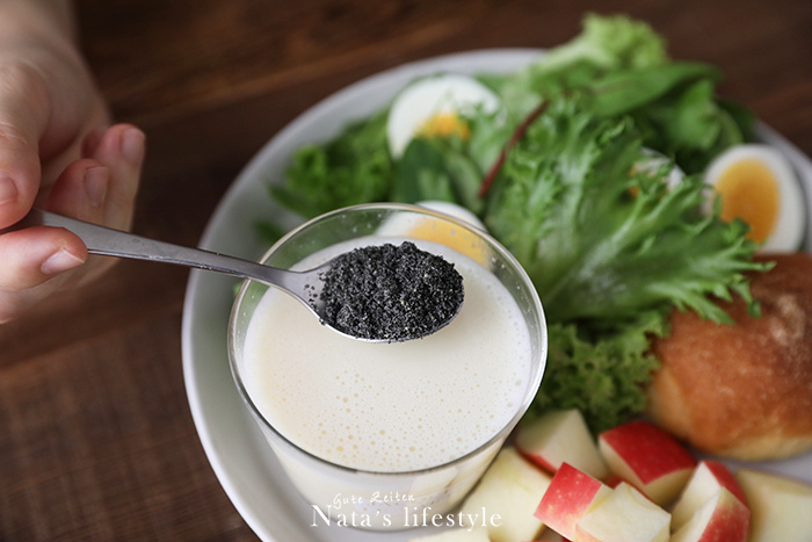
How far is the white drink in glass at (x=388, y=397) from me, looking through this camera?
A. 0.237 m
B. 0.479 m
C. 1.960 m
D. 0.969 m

A. 0.237 m

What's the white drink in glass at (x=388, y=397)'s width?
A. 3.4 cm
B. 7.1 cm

B. 7.1 cm

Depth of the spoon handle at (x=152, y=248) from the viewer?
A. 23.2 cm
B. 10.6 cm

A. 23.2 cm

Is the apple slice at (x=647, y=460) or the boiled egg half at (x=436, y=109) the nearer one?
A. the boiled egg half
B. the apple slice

B. the apple slice

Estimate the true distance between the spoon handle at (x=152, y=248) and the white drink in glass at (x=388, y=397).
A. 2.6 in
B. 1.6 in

A. 2.6 in

